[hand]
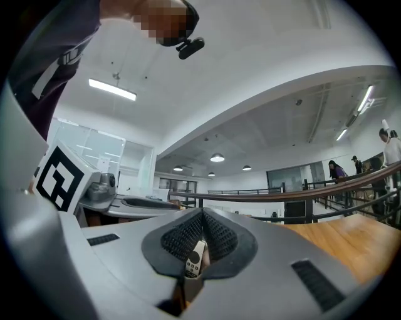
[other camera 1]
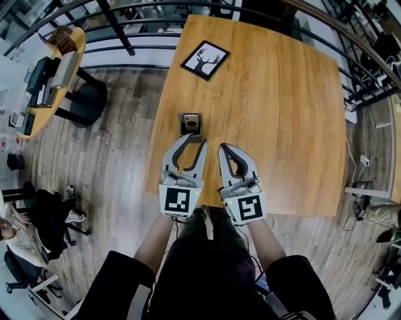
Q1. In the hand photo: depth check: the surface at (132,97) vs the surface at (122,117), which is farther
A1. The surface at (122,117) is further away.

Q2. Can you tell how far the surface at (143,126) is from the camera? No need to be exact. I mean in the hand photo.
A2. 3.2 m or so.

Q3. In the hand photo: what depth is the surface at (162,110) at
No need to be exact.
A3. Its depth is about 3.0 m.

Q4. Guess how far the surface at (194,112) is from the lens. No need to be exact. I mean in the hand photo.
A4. Estimated at 2.2 m.

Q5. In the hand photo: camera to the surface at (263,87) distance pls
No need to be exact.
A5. The depth is 1.1 m.

